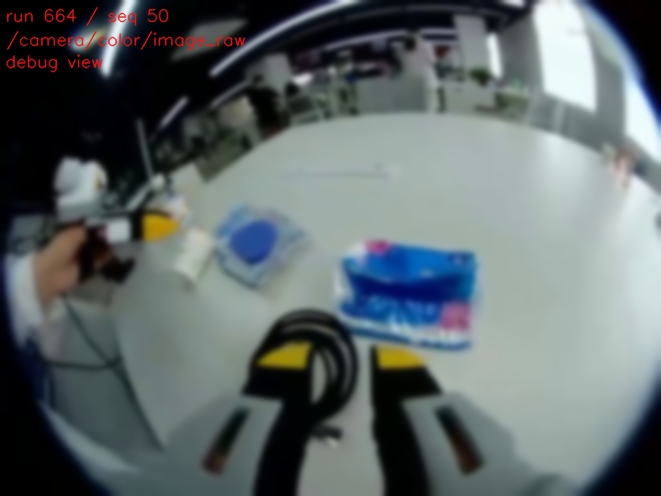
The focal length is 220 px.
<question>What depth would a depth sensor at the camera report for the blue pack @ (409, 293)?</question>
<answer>roughly 19.2 cm</answer>
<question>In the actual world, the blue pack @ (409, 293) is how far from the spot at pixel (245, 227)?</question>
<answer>roughly 29.6 cm</answer>
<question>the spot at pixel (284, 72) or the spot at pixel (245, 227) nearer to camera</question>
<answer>the spot at pixel (245, 227)</answer>
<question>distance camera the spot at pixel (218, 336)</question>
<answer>roughly 22.7 cm</answer>
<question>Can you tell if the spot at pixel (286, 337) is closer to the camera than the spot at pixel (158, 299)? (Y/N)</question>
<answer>Y</answer>
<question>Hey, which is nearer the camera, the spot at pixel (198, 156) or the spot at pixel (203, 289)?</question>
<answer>the spot at pixel (203, 289)</answer>
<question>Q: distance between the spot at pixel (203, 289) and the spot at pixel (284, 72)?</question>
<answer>roughly 611.0 cm</answer>
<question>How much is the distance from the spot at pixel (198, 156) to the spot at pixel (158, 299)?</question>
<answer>roughly 572.1 cm</answer>
